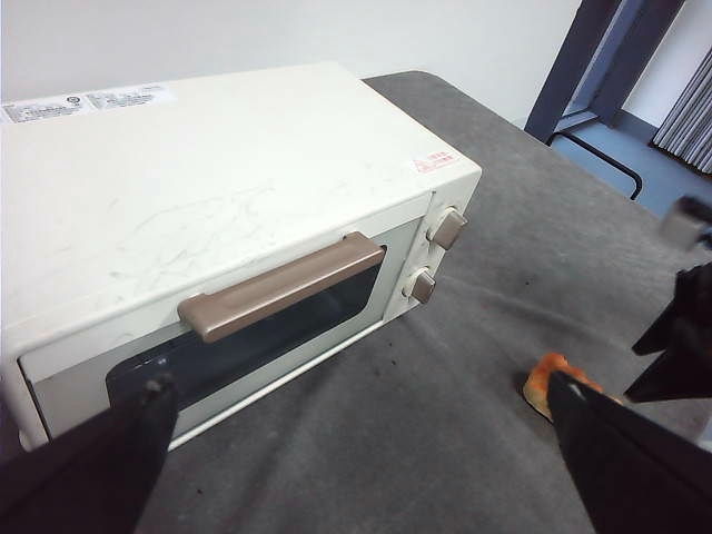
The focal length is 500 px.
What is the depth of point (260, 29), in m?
0.772
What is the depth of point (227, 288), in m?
0.286
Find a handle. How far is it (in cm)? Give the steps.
Pixel: (283, 287)
Edges: (186, 325), (380, 248)
Size in the image = √((380 - 186)² + (325 - 248)²) = 209 px
True size ≈ 13.2 cm
Distance from the camera = focal length · true size / size in the image = 500 · 13.2 / 209 = 31.6 cm
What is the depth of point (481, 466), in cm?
45.6
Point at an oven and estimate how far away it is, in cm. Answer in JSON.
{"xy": [200, 190], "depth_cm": 32.0}
